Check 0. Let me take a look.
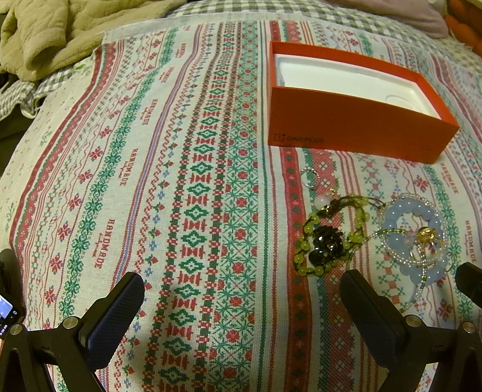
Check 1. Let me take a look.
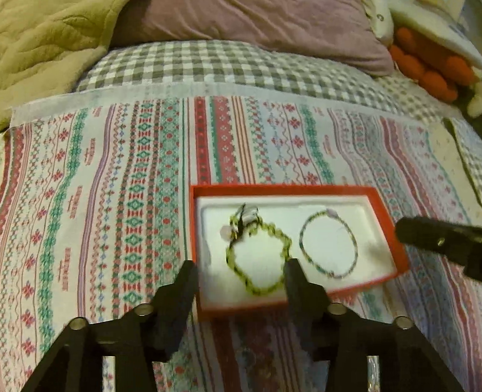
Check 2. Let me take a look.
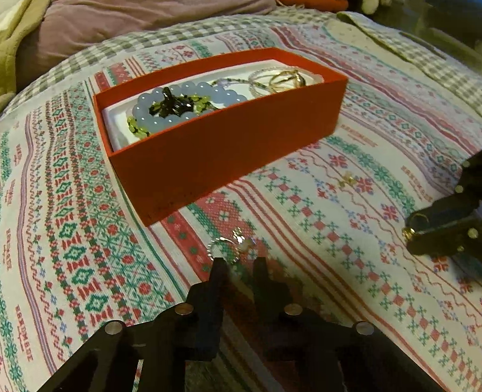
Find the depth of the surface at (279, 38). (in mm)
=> 316
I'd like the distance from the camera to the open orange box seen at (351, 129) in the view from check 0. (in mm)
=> 154
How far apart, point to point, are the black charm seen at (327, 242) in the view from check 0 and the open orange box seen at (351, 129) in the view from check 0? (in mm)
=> 90
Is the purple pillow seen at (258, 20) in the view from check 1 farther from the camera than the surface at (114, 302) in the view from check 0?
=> Yes.
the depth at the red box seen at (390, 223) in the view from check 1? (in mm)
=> 179
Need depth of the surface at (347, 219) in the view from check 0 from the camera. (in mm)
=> 148
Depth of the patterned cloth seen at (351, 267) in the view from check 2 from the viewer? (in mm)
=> 115
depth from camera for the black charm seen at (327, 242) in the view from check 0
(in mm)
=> 138
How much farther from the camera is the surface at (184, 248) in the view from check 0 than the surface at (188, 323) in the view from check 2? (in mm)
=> 76
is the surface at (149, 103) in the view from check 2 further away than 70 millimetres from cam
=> Yes.
